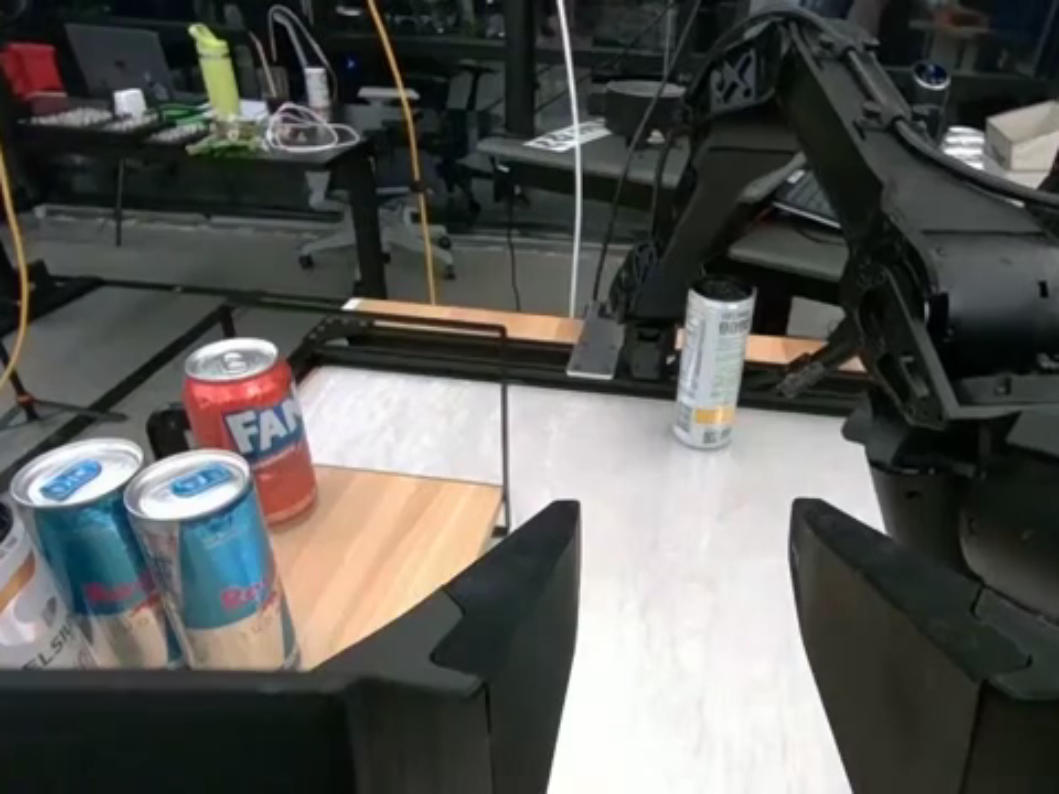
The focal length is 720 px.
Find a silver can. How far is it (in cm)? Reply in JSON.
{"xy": [713, 362], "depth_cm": 61.5}
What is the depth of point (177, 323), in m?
2.424
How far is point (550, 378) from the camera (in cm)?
74.2
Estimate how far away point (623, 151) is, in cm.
105.5
